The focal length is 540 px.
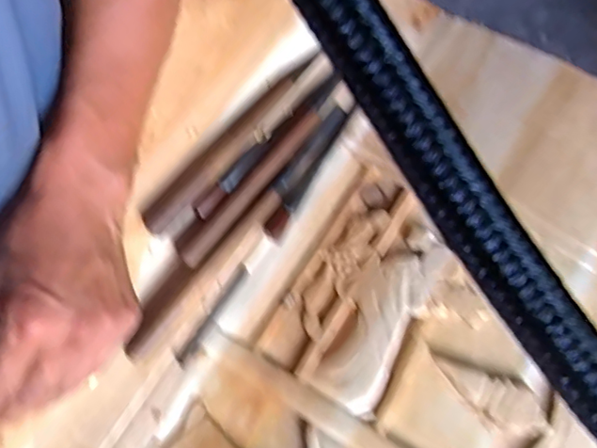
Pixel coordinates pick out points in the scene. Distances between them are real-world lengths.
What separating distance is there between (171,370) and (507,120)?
326 mm

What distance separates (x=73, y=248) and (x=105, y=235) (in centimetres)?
2.5

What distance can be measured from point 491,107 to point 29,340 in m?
0.376

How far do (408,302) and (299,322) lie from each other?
0.080 m

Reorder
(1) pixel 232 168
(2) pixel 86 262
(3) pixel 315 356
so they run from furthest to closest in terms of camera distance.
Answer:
(1) pixel 232 168, (3) pixel 315 356, (2) pixel 86 262

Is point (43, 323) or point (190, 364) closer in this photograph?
point (43, 323)

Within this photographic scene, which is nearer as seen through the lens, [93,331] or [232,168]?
[93,331]

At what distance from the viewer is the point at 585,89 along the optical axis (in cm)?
43.3

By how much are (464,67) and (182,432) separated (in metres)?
0.368

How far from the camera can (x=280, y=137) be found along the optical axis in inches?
17.12

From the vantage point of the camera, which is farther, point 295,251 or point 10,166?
point 295,251

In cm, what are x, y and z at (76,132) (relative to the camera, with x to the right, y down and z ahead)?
(-14.1, -5.8, 34.6)

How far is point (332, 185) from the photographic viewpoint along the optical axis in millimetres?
432

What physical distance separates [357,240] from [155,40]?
207mm

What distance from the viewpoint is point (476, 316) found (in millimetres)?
381

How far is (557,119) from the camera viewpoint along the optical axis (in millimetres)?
429

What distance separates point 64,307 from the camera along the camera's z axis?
308 millimetres

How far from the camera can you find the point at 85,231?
340 millimetres

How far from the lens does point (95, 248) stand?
0.341m

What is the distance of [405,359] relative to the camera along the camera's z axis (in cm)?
37.3

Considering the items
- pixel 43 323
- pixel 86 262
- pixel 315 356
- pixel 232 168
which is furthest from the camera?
pixel 232 168

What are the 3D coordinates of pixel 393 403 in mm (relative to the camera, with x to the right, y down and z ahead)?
(64, 121, 365)

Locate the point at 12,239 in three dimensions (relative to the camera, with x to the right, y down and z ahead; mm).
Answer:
(-169, 9, 322)
